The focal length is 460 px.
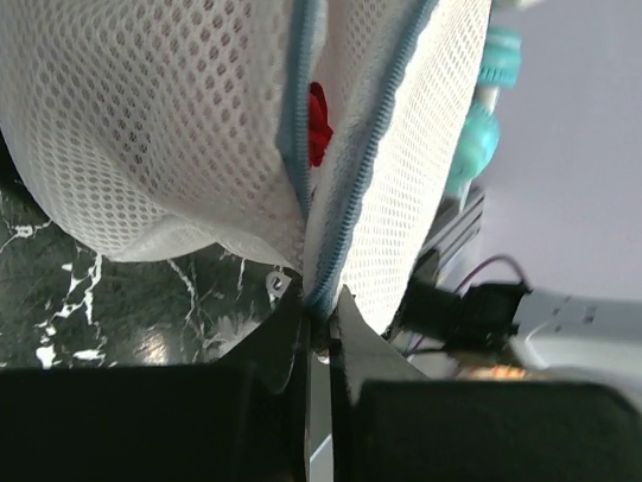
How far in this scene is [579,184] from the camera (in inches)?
26.87

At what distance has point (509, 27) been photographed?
644 mm

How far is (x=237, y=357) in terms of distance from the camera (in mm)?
87

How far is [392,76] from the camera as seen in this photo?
0.101 meters

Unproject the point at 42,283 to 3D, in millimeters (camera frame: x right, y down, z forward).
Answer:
(-119, 18, 199)

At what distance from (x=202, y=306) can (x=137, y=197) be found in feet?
0.477

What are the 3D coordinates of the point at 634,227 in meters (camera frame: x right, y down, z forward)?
(0.462, -0.020, 0.668)

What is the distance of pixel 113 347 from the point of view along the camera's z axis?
23.7cm

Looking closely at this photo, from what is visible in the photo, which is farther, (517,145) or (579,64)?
(517,145)

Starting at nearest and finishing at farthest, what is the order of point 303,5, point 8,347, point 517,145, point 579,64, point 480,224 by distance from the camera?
point 303,5, point 8,347, point 579,64, point 517,145, point 480,224

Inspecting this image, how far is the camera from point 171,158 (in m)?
0.116

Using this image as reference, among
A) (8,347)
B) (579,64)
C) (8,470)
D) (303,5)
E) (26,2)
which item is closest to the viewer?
(8,470)

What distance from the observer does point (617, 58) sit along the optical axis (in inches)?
23.25

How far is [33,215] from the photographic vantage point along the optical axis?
189 millimetres

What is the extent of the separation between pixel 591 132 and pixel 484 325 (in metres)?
0.370

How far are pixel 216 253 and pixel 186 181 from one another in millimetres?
166

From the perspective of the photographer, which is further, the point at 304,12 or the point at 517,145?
the point at 517,145

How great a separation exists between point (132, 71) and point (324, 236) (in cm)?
6.1

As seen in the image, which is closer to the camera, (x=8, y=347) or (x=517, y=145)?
(x=8, y=347)

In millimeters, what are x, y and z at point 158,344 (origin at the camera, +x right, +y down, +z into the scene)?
(-91, 58, 262)

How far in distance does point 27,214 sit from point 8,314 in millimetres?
42

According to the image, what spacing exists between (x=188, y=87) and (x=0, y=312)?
14.4 cm

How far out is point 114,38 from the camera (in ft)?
0.351
